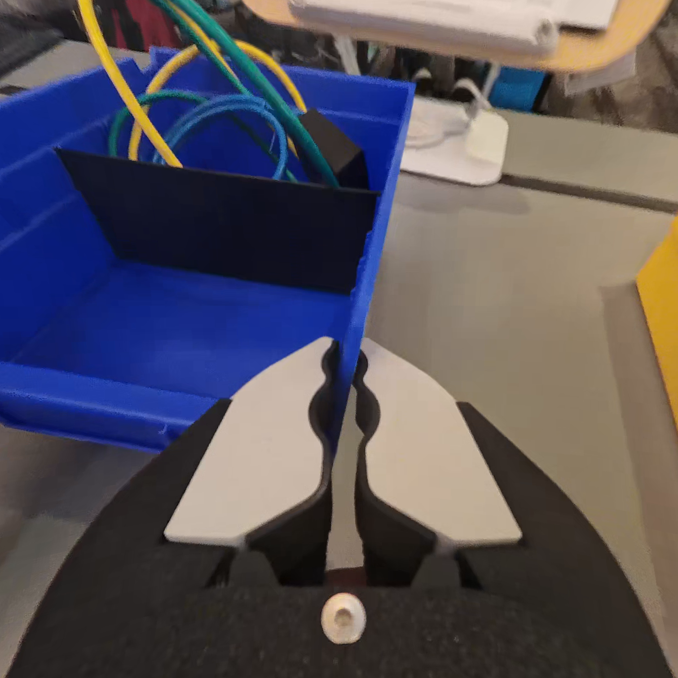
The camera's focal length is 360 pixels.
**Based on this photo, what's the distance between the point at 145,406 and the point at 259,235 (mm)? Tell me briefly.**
Approximately 141 mm.

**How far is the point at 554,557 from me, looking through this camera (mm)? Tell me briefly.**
Estimated at 57 mm.

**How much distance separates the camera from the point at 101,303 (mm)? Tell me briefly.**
Estimated at 251 mm.

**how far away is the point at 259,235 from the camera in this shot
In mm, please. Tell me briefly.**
Roughly 242 mm from the viewpoint.

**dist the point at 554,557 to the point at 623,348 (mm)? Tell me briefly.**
About 283 mm, straight-line.

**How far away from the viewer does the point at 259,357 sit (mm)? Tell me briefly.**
Depth: 225 mm.

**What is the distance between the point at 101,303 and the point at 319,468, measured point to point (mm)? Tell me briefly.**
The distance is about 241 mm.

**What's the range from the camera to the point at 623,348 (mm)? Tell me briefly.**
Close to 272 mm.

